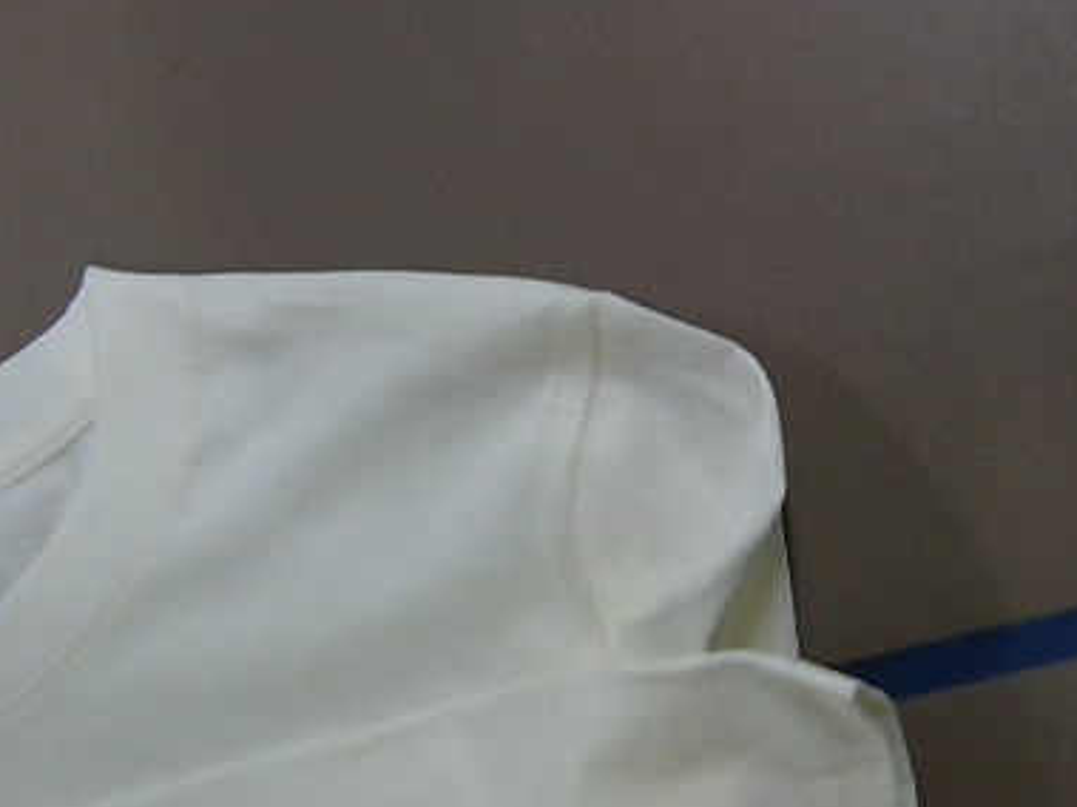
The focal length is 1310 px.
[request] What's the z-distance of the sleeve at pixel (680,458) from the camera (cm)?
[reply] Depth: 29.3 centimetres.
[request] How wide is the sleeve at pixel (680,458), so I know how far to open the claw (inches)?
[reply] Around 1.9 inches, I'd say.
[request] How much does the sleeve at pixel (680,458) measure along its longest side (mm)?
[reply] My estimate is 73 millimetres.
